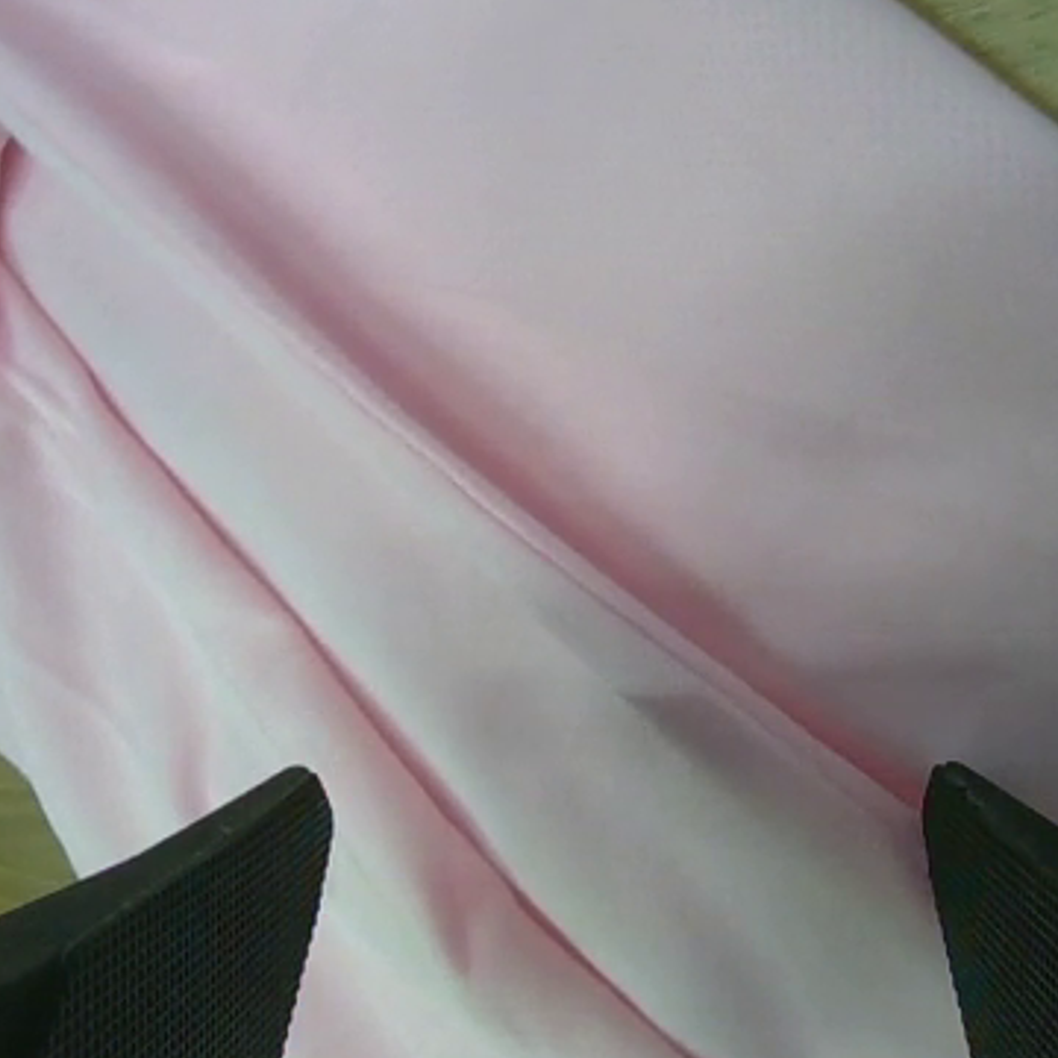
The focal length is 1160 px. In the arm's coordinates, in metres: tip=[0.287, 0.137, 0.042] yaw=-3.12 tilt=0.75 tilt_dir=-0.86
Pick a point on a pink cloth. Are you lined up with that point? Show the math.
Pink cloth: at (551, 383)
Spot straight below the gripper: (701, 733)
Error right in the picture ~ -0.029 m
Error up in the picture ~ 0.049 m
Picture right, in the arm's axes = (cos(yaw), sin(yaw)) = (cos(-3.12), sin(-3.12)) = (-1.000, -0.022)
Picture up, in the arm's axes = (-sin(yaw), cos(yaw)) = (0.022, -1.000)
Move = error right * picture right + error up * picture up = -0.029 * (-1.000, -0.022) + 0.049 * (0.022, -1.000) = (0.030, -0.048) m
Goal = tip + move = (0.287, 0.137) + (0.030, -0.048) = (0.317, 0.089) m
Length of the move = sqrt(0.030**2 + (-0.048)**2) = 0.057 m
Lined up (within 0.02 m)? 0.057 >= 0.02, so no
